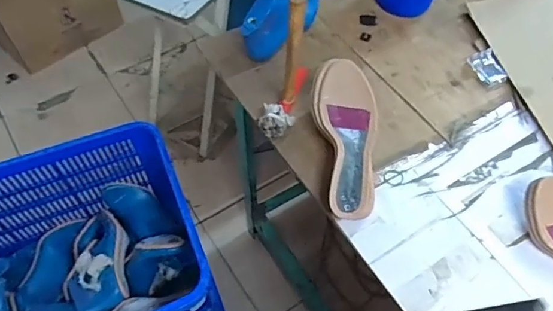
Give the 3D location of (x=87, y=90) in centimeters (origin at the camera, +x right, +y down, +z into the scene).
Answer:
(-78.3, -27.1, 195.8)

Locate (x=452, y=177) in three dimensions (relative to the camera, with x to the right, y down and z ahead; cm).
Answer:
(28.5, 3.6, 72.6)

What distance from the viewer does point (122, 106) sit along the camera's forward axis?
189.8cm

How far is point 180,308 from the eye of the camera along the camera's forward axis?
0.798 metres

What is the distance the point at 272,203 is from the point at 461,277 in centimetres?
85.1

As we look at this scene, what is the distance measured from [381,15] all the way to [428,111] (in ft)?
0.909

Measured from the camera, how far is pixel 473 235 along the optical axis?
66.9 cm

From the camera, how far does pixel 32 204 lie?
1096 mm

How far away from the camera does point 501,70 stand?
0.855 metres

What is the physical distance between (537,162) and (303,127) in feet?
1.295

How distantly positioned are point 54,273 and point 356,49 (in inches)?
33.41

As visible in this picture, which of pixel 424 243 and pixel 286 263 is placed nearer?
pixel 424 243

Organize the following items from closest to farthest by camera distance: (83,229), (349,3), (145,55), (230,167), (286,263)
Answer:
(349,3) → (83,229) → (286,263) → (230,167) → (145,55)

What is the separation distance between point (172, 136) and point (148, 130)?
83.5 centimetres

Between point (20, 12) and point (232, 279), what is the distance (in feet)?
4.304

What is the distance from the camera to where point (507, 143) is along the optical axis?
0.776 metres

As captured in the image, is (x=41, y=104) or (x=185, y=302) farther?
(x=41, y=104)

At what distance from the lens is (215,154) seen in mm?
1752

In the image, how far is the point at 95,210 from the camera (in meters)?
1.120

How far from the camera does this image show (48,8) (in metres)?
1.887

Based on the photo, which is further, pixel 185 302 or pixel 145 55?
pixel 145 55

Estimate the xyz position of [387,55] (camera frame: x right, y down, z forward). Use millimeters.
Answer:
(219, -196, 894)

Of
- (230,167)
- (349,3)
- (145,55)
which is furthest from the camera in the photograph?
(145,55)
